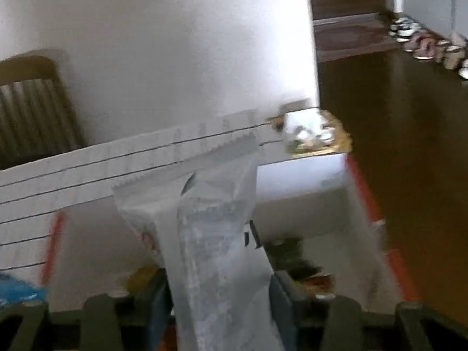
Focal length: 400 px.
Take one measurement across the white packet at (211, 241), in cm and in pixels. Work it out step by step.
True size ~ 6.9 cm
Edge pixels: (182, 162), (252, 348)
Size in pixels = sqrt((252 - 182)**2 + (348 - 162)**2) = 199 px
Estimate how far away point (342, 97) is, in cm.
202.7
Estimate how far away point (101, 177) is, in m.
0.58
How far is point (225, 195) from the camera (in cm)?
13.1
